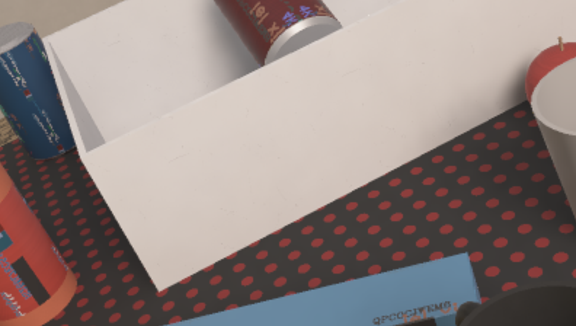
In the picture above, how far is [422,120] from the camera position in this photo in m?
0.624

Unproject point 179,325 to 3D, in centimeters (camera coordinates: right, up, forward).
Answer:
(-6.6, -9.8, 51.3)

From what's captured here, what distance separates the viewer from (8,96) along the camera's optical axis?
31.58 inches

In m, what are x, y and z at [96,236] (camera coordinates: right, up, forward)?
(-0.156, -0.061, 0.700)

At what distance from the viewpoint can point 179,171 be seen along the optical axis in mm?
575

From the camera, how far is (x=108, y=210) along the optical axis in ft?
2.388

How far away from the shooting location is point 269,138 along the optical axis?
587 mm

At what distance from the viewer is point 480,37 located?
61.0 centimetres

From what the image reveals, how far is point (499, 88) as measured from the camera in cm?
63.5

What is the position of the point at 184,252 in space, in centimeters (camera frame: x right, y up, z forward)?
(-7.4, -6.4, 60.3)

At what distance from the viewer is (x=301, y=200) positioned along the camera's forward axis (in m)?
0.617

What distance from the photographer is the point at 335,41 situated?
1.879ft
